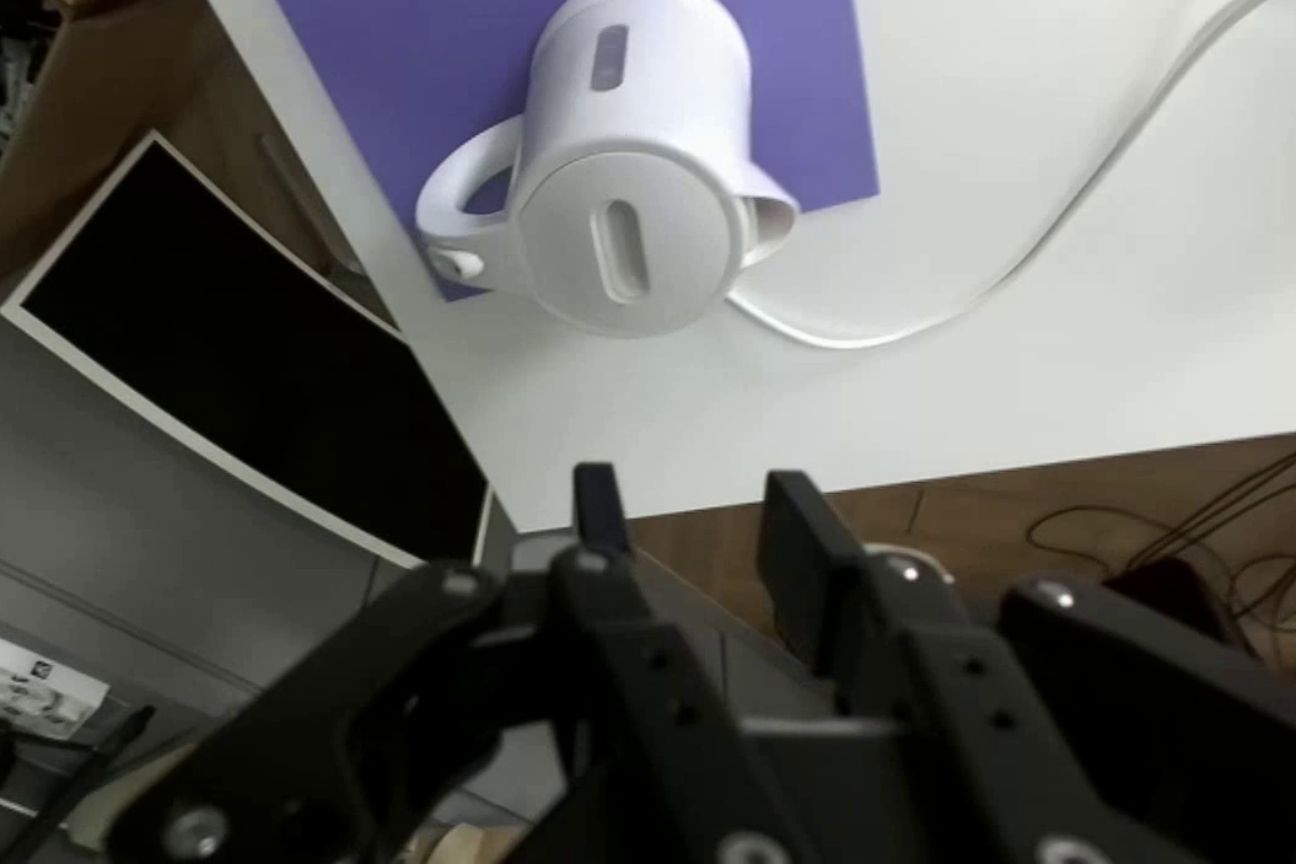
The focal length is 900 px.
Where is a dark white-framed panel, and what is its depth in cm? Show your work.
Pixel: (232, 360)
Opposite edges: (75, 219), (477, 555)
Apparent span = √((477 - 75)² + (555 - 219)²) = 524 px
Real span ≈ 73.5 cm
Depth = focal length · real span / apparent span = 900 · 73.5 / 524 = 126.2 cm
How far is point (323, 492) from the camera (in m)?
1.270
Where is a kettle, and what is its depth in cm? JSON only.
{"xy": [634, 102], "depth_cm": 41.7}
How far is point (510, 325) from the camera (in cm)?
71.7
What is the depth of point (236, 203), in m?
1.496
